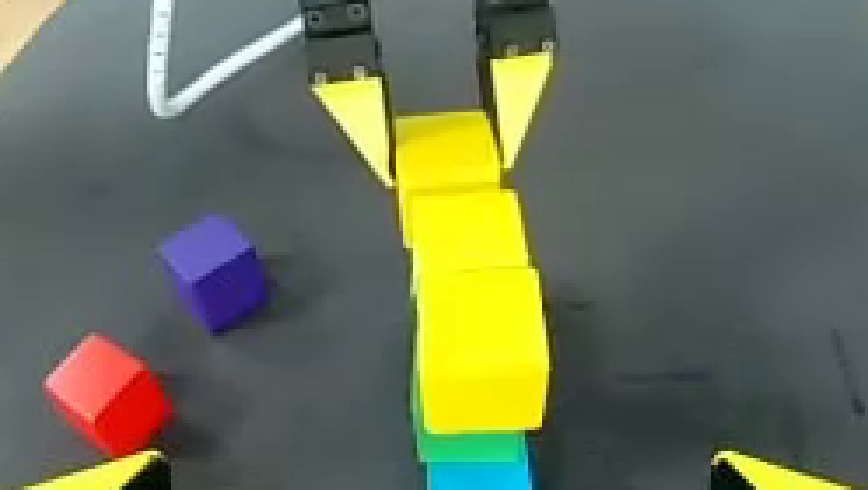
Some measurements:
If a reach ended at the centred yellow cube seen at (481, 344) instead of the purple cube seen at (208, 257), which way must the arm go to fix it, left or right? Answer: left
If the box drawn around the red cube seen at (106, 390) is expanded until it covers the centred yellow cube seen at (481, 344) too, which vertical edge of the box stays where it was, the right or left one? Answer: left
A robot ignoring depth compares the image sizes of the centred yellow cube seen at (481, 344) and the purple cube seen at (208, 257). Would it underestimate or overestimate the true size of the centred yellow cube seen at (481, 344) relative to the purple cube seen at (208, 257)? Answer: overestimate
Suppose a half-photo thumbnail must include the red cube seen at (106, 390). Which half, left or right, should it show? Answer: left
